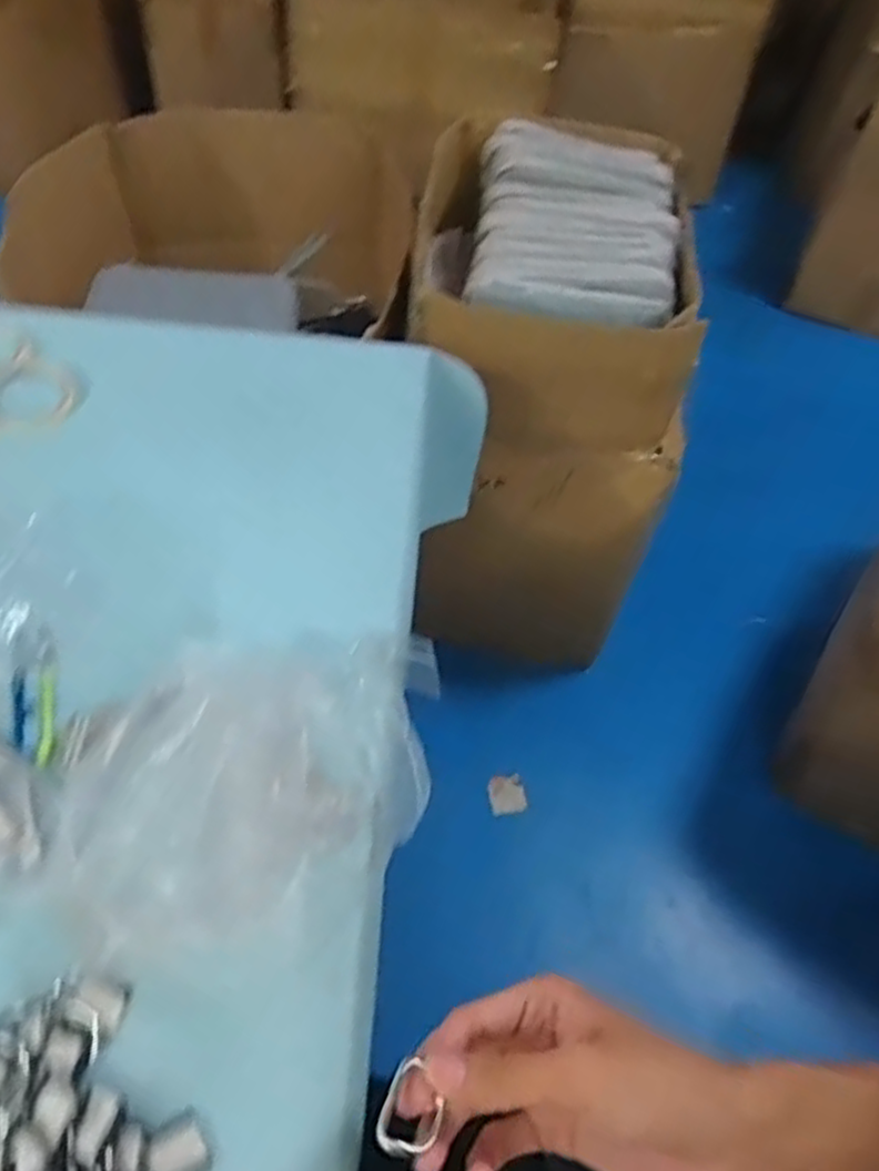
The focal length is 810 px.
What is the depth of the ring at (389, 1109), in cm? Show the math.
Endpoints: (423, 1059), (389, 1157)
Real size ~ 4.3 cm
Size in pixels = sqrt((423 - 389)**2 + (1157 - 1059)**2) = 104 px
Distance = focal length * real size / size in pixels = 810 * 4.3 / 104 = 33.5 cm
